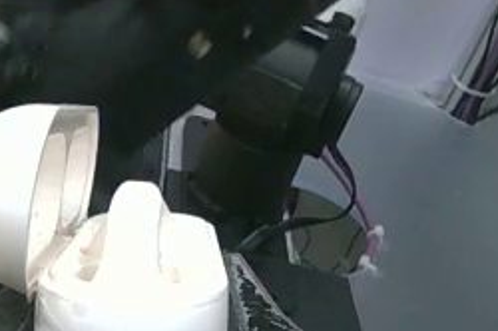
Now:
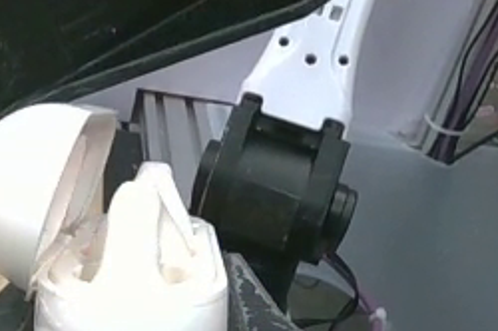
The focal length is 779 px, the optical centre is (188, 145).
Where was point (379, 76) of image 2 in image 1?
[410, 31]
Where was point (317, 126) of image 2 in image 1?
[327, 19]
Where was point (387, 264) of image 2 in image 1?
[393, 194]
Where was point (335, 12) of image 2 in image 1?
out of view
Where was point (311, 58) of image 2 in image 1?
out of view
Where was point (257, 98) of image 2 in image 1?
out of view
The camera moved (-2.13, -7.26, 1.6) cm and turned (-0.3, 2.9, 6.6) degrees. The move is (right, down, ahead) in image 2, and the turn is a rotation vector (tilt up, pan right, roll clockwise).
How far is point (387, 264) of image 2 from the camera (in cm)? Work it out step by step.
Same point in image 1: (393, 194)
Lens distortion: small
With the camera's turn undone = (393, 194) rotated by (0.3, -2.9, -6.6) degrees = (355, 168)
Disparity in y = 168 - 264 = -96 px
Pixels from centre = 168 - 145 = 23 px
Depth = (focal length * move down - pixels from centre * move ahead) / disparity = (779 * (-7.26) - 23 * 1.6) / (-96) = (-5655.54 - 36.8) / (-96) = -5692.34 / (-96) = 59.3 cm
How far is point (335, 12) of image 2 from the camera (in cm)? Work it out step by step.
Same point in image 1: out of view, so can't triangulate
Depth by eye ~ 42.9 cm
